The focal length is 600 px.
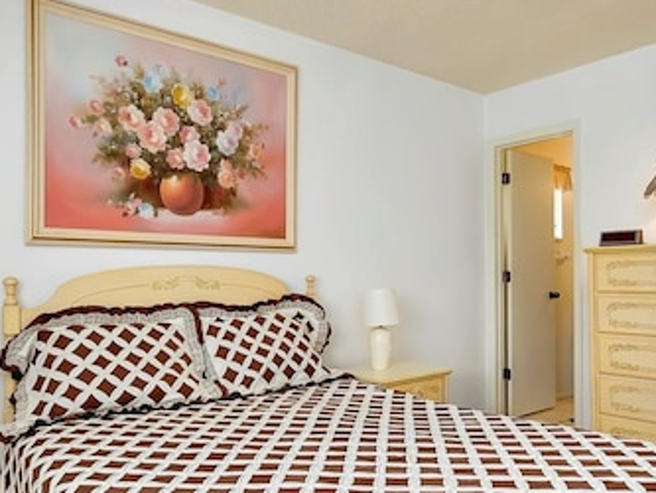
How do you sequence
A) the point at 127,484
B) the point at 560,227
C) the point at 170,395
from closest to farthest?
the point at 127,484, the point at 170,395, the point at 560,227

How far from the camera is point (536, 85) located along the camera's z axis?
4.01 meters

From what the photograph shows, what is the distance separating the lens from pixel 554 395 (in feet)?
15.0

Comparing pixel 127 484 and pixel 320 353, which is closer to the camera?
pixel 127 484

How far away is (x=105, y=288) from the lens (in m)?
2.48

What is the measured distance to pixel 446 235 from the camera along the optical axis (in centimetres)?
399

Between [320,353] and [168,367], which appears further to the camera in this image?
[320,353]

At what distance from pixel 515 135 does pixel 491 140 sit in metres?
0.19

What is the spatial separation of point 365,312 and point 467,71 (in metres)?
1.69

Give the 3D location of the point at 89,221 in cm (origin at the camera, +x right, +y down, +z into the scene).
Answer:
(-98, -10, 250)

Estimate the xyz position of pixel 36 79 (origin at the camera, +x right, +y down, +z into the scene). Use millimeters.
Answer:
(-1142, -645, 2405)

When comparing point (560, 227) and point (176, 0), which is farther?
point (560, 227)

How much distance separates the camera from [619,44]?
3.41m

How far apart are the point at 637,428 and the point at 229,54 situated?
272 centimetres

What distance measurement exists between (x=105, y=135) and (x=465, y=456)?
1.94 m

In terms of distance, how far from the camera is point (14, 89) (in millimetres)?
2366

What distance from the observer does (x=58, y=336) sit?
83.0 inches

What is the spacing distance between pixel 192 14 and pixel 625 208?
8.55 feet

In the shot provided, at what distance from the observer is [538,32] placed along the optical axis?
3.23 m

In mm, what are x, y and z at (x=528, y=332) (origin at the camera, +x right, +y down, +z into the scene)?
(1474, 636, 4343)

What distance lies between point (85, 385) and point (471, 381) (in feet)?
9.15

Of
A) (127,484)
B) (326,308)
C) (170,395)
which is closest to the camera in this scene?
(127,484)

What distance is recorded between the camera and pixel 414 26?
3.15 meters
